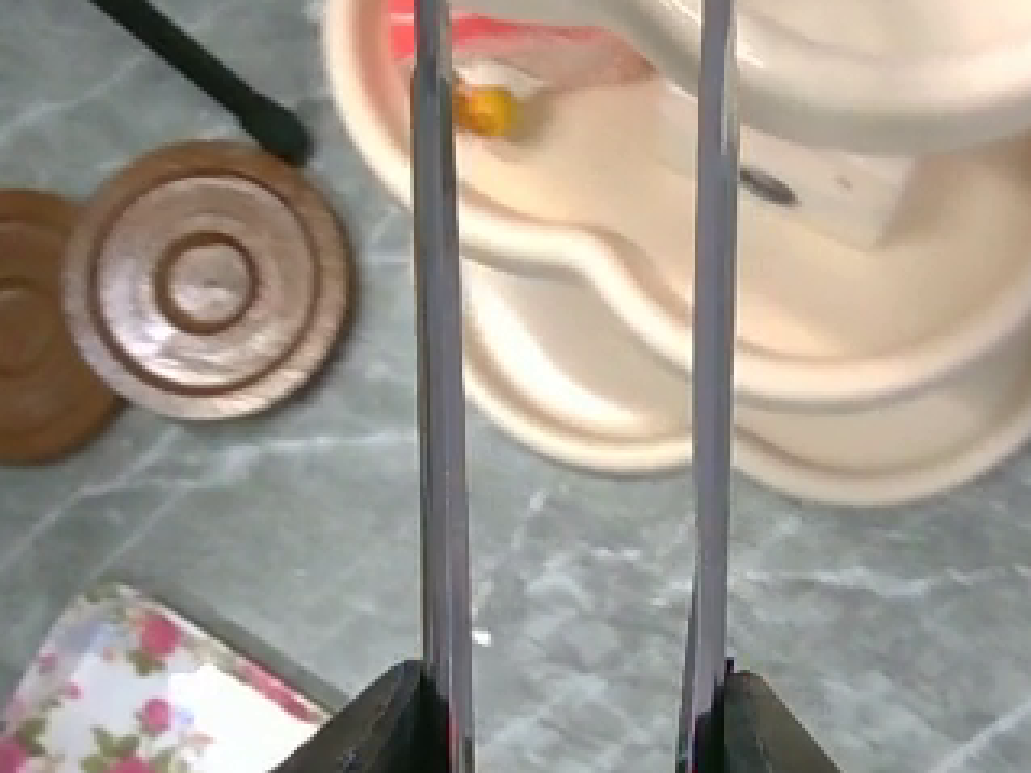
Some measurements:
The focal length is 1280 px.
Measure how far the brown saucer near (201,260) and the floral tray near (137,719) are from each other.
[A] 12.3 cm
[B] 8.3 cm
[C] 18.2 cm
[C]
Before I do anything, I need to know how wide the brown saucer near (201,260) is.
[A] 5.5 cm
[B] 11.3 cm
[B]
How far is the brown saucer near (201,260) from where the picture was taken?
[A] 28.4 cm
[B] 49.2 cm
[B]
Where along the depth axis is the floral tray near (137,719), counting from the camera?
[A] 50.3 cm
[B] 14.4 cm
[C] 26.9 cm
[A]
